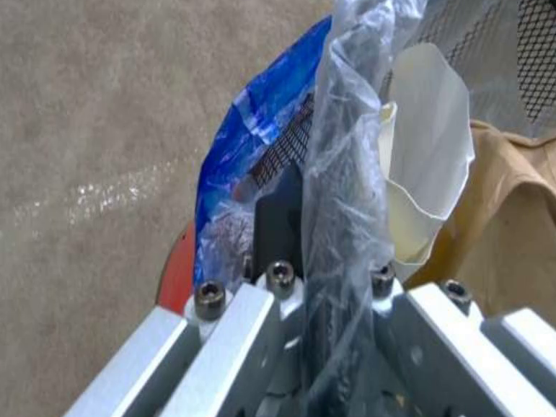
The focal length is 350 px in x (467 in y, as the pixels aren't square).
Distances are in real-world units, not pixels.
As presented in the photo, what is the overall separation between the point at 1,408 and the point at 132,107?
0.350 m

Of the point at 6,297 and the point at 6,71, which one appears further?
the point at 6,71

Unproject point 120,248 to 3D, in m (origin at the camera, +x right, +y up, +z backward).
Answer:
(-0.213, -0.040, -0.473)

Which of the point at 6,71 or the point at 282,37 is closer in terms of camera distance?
the point at 6,71

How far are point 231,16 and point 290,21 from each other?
5.49 inches

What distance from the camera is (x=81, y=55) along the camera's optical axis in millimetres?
572

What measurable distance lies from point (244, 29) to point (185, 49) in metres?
0.139

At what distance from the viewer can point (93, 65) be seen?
1.876ft

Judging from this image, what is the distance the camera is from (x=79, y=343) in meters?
0.416

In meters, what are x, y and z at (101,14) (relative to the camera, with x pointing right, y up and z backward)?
(-0.323, 0.266, -0.619)

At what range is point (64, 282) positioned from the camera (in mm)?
435

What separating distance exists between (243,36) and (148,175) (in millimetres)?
323

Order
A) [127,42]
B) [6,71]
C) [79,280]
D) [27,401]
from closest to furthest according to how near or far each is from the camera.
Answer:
[27,401] → [79,280] → [6,71] → [127,42]

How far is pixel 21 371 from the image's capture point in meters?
0.388

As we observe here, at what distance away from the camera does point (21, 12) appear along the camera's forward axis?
563mm

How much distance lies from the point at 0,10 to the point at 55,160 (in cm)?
24.6

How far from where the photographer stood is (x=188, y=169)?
0.553 m

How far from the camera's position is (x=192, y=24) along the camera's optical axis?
2.239 feet

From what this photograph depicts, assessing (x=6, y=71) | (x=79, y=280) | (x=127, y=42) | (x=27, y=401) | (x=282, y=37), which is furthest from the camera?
(x=282, y=37)

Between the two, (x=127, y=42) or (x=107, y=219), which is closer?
(x=107, y=219)

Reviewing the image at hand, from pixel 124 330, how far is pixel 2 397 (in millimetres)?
128

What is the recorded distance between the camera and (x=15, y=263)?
0.426m

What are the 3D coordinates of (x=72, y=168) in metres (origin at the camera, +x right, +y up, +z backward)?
(-0.295, 0.043, -0.494)
